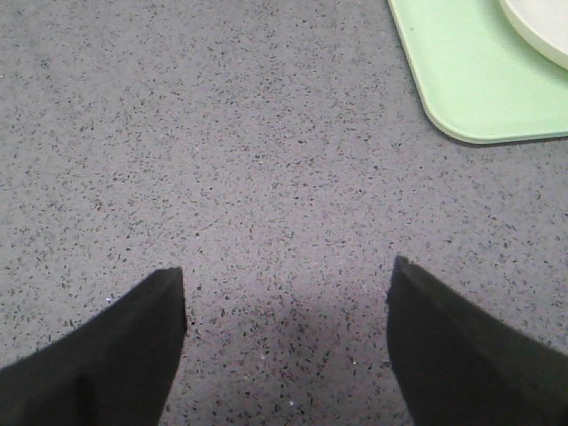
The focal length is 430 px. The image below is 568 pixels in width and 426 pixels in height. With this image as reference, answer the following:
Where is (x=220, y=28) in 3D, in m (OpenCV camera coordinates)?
(-0.051, -0.131, 0.348)

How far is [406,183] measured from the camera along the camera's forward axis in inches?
11.02

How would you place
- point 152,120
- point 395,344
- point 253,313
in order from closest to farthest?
point 395,344 < point 253,313 < point 152,120

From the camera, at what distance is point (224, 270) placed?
252 mm

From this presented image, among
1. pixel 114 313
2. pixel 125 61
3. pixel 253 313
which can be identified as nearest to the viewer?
pixel 114 313

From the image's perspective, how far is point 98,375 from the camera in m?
0.07

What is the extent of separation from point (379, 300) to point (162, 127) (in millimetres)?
182

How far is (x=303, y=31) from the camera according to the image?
347 mm

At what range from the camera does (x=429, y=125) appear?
0.991 ft

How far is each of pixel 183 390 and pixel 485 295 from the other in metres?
0.17

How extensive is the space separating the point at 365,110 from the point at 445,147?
0.198 ft

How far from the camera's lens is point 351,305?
0.793ft

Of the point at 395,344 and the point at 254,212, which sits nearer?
the point at 395,344

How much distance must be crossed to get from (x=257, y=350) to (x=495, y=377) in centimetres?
17.7

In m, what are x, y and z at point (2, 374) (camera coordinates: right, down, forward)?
(-0.043, 0.028, 0.067)

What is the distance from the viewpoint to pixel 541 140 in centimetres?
29.6

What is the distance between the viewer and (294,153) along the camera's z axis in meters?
0.29

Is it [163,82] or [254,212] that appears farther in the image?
[163,82]

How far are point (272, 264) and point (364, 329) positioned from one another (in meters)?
0.06

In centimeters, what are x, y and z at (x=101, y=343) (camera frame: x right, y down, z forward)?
(-3.2, 2.6, 7.6)

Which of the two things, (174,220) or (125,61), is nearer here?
(174,220)

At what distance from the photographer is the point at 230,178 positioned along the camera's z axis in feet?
0.92

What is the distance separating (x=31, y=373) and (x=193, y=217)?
20.2cm
